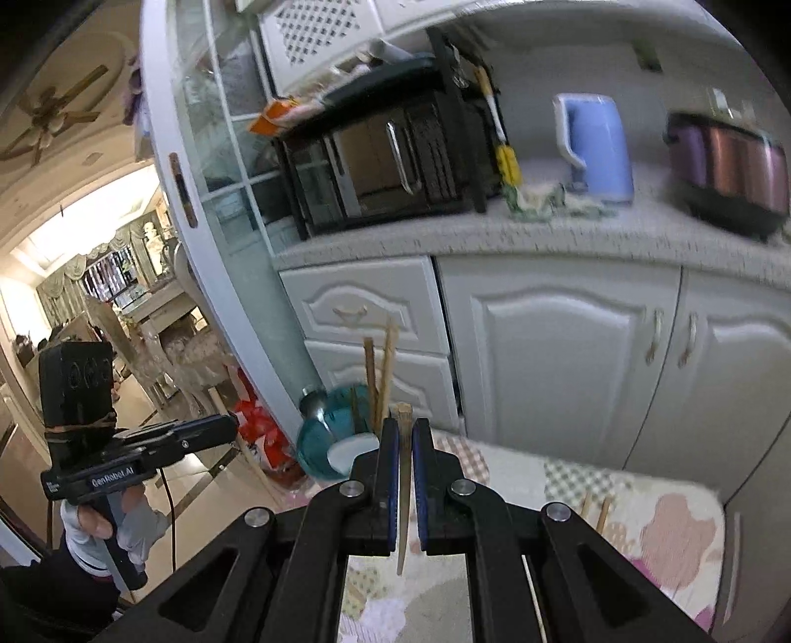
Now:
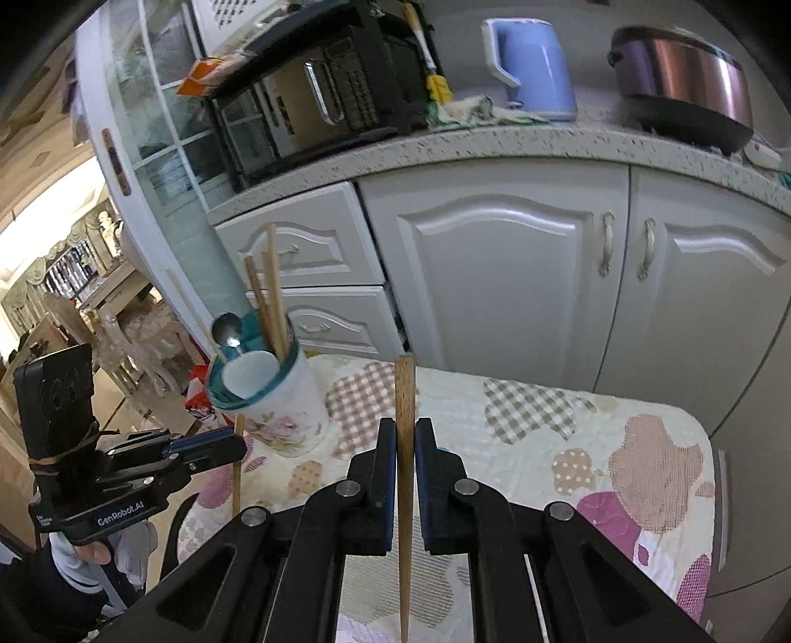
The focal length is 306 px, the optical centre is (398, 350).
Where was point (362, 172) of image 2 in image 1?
[443, 251]
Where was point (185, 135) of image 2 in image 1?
[252, 173]
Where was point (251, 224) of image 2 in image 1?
[321, 278]
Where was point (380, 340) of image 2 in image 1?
[437, 405]
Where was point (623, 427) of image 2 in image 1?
[654, 504]
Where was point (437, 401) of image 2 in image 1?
[503, 478]
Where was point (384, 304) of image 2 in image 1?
[447, 375]
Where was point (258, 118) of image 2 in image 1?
[324, 165]
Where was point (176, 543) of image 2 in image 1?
hidden
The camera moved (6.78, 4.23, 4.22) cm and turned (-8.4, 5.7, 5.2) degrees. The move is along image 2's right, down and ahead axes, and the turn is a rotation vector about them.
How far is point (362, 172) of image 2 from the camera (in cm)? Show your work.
In image 1: (443, 251)
Lens distortion: too large to triangulate
Depth ≈ 43.4 cm
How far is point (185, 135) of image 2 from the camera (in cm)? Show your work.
In image 1: (252, 173)
Lens distortion: too large to triangulate
Depth ≈ 52.8 cm
